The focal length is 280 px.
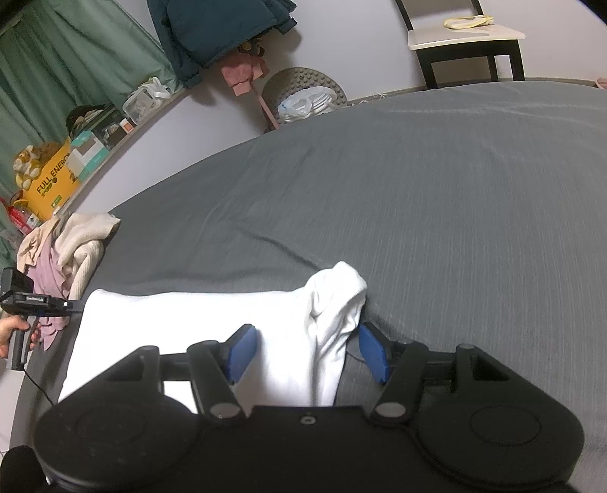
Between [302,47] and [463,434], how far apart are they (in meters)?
1.59

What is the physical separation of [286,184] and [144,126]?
1.06 metres

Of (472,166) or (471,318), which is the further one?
(472,166)

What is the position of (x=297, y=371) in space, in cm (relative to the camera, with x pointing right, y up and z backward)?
(-0.5, -4.7, -11.9)

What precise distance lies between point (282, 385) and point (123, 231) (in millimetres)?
591

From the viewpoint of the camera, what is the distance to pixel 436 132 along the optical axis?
23.4cm

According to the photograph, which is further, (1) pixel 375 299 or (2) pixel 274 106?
(2) pixel 274 106

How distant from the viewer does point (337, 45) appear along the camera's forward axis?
109.8cm

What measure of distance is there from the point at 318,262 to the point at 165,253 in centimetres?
24.2

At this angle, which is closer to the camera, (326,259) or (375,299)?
(375,299)

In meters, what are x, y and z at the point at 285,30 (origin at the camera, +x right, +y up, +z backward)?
(-0.110, 1.095, -0.985)

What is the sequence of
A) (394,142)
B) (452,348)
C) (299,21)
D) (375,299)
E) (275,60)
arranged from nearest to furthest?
(452,348) < (375,299) < (394,142) < (299,21) < (275,60)

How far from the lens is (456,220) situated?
6.66 inches

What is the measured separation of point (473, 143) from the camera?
0.20m

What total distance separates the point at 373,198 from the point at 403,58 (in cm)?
134.4

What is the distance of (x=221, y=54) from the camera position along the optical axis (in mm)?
921

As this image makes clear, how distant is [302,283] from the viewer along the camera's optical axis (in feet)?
0.65

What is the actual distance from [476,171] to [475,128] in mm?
69

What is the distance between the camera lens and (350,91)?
130.5 cm

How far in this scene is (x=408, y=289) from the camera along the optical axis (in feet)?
0.52

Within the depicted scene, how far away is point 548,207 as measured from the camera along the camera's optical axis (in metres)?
0.14

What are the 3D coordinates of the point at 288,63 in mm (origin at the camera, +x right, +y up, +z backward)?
(-111, 1068, -1233)

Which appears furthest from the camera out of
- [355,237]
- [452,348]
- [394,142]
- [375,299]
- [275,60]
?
[275,60]
